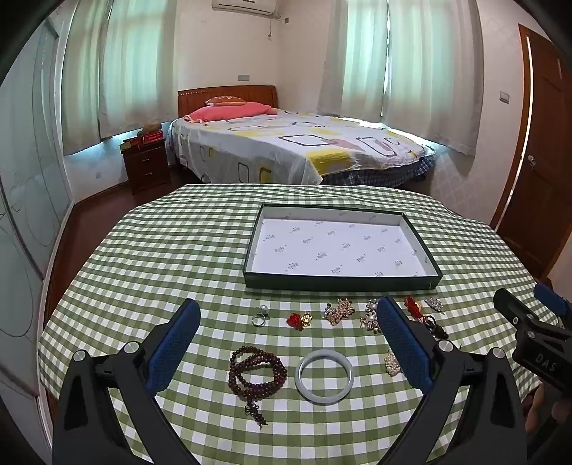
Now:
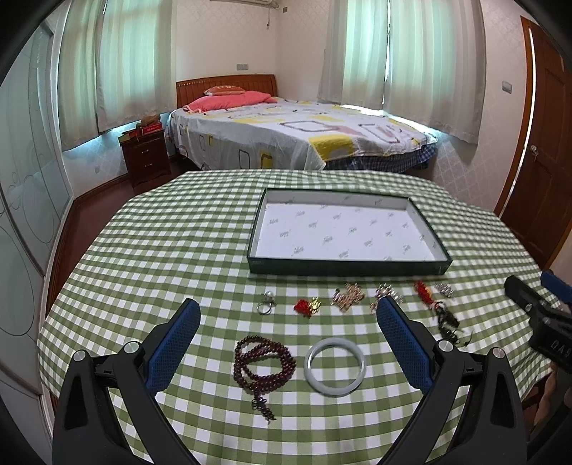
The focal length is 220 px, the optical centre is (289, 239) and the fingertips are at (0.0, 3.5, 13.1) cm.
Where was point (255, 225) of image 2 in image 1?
[252, 240]
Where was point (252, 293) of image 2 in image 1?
[248, 306]
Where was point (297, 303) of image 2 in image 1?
[290, 317]
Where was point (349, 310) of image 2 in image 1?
[339, 323]
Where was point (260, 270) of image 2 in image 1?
[255, 284]
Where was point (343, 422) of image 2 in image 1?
[331, 429]
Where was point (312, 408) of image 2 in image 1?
[301, 415]
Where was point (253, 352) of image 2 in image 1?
[247, 361]
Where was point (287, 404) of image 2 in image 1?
[278, 410]
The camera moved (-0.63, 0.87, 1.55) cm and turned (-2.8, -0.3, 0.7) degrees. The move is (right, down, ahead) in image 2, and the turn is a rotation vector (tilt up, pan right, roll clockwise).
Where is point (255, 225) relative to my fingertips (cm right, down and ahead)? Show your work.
In image 1: (252, 240)
Lens distortion: small
Without the rotation = (252, 240) rotated by (2.8, 0.3, -0.7) degrees = (253, 230)
Disparity in y = 230 - 225 = 5 px, too small to triangulate
Depth ≈ 35.4 cm
Right of the camera = (x - centre x) · depth / focal length = (255 - 289) · 35.4 / 220 = -5.5 cm
Down from the camera = (y - centre y) · depth / focal length = (225 - 239) · 35.4 / 220 = -2.3 cm
From the fingertips = (right, down, depth) - fingertips = (-5.5, -2.3, 35.4) - (0.0, 3.5, 13.1) = (-5.5, -5.8, 22.3) cm
Between the fingers? no
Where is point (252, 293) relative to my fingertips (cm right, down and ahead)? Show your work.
In image 1: (248, 306)
Lens distortion: small
Without the rotation = (248, 306) rotated by (2.8, 0.3, -0.7) degrees = (250, 295)
Disparity in x = 250 - 252 = -2 px, too small to triangulate
Depth ≈ 28.9 cm
Right of the camera ≈ -4.9 cm
Down from the camera ≈ 7.3 cm
From the fingertips = (right, down, depth) - fingertips = (-4.9, 7.3, 28.9) - (0.0, 3.5, 13.1) = (-4.9, 3.8, 15.8) cm
Between the fingers? no
